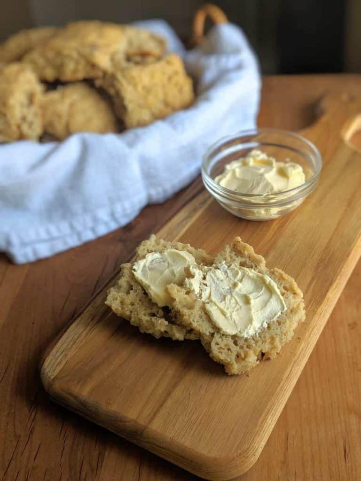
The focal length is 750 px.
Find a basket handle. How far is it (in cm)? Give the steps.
Location: (201, 20)
Opposite edges: (191, 42), (218, 6)
Size in the image = √((218 − 191)² + (42 − 6)²) = 45 px
Physical size ≈ 4.4 cm
Depth = focal length × physical size ÷ size in the image = 750 × 4.4 ÷ 45 = 73.3 cm
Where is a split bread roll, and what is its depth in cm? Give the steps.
Location: (197, 311)
Opposite edges: (112, 287), (298, 323)
Size in the image = √((298 − 112)² + (323 − 287)²) = 189 px
Physical size ≈ 12.0 cm
Depth = focal length × physical size ÷ size in the image = 750 × 12.0 ÷ 189 = 47.6 cm
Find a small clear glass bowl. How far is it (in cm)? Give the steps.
Location: (272, 148)
Opposite edges: (202, 179), (321, 164)
Size in the image = √((321 − 202)² + (179 − 164)²) = 120 px
Physical size ≈ 9.4 cm
Depth = focal length × physical size ÷ size in the image = 750 × 9.4 ÷ 120 = 58.8 cm
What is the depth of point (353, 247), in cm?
52.0
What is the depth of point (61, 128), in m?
0.61
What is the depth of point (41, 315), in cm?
53.4
